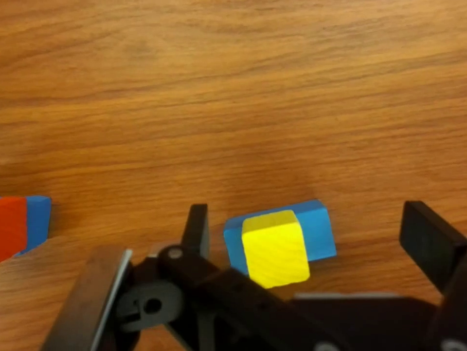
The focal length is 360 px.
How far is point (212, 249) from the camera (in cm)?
23.3
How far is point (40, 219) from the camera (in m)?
0.223
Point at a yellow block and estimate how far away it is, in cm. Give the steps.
Location: (273, 240)
Edge pixels: (268, 214), (282, 285)
Size in pixels = √((282 - 268)² + (285 - 214)²) = 72 px
Real size ≈ 3.7 cm
Distance from the camera = focal length · real size / size in pixels = 360 · 3.7 / 72 = 18.5 cm
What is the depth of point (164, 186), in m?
0.230
